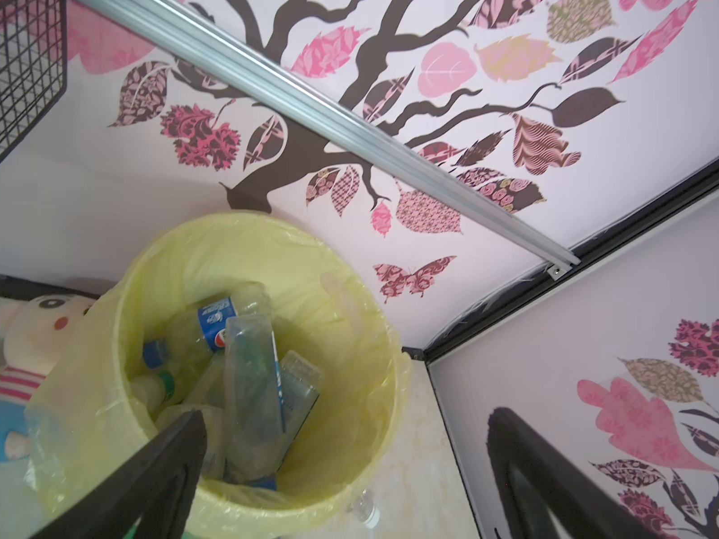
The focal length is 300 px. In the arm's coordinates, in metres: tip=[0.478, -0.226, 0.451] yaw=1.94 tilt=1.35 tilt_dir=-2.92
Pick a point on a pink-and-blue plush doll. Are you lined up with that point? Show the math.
Pink-and-blue plush doll: at (34, 336)
Where the gripper would land if lowered straight down: (204, 519)
Gap right in the picture ~ -0.184 m
Gap up in the picture ~ 0.164 m
Picture right, in the arm's axes = (cos(yaw), sin(yaw)) = (cos(1.94), sin(1.94)) = (-0.361, 0.933)
Picture up, in the arm's axes = (-sin(yaw), cos(yaw)) = (-0.933, -0.361)
Move = gap right * picture right + gap up * picture up = -0.184 * (-0.361, 0.933) + 0.164 * (-0.933, -0.361) = (-0.087, -0.231) m
New position = tip + move = (0.478, -0.226) + (-0.087, -0.231) = (0.391, -0.457) m
Distance to move = sqrt((-0.087)**2 + (-0.231)**2) = 0.247 m
Lined up (within 0.02 m)? 0.247 >= 0.02, so no
